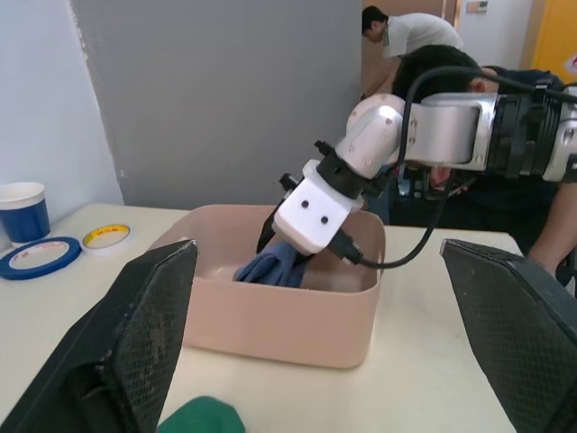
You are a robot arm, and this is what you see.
The bundled light blue socks at (x=273, y=265) and the point at (x=70, y=204) are 58.9 cm apart.
Comparing the point at (x=133, y=249) and the bundled light blue socks at (x=273, y=265), the more distant object is the point at (x=133, y=249).
In this photo, of the point at (x=340, y=211) and the point at (x=524, y=289), the one closer to the camera is the point at (x=524, y=289).
Of the point at (x=106, y=349) and the point at (x=75, y=30), the one nearer the lens is the point at (x=106, y=349).
Seen from the camera, the point at (x=70, y=204) lies at a depth of 73.9 cm.
Taking depth into account, the point at (x=75, y=30) and the point at (x=340, y=211) are 71.9 cm apart.
The distance from the camera to the point at (x=121, y=273) comes out to 7.5 cm.
